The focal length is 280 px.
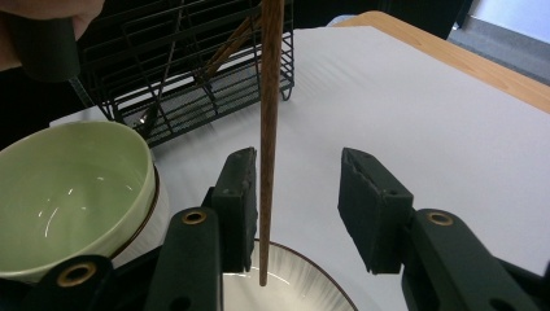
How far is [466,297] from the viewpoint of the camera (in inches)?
1.80

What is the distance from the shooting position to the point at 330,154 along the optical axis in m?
0.300

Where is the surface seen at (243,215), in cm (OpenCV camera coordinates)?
(-0.8, 1.6, 7.5)

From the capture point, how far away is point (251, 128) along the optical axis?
0.338m

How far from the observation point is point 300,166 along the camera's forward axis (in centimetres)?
29.4

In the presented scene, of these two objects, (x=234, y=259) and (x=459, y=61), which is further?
(x=459, y=61)

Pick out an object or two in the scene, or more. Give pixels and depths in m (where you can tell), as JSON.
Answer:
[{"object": "chopstick", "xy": [270, 97]}, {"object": "white plate", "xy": [305, 294], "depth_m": 0.192}]

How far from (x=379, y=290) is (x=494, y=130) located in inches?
8.75

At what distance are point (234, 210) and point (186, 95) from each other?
1.123 feet

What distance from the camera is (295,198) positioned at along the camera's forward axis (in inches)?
10.61

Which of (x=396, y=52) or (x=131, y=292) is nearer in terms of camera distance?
(x=131, y=292)

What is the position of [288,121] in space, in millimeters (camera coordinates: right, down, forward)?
(18, -40, 340)

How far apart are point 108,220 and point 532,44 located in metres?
1.924

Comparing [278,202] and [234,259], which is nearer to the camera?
[234,259]

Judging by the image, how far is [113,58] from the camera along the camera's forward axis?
0.226 meters

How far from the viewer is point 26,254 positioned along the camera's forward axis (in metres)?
0.199

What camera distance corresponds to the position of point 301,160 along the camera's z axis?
299 millimetres

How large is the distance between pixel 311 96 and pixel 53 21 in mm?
283
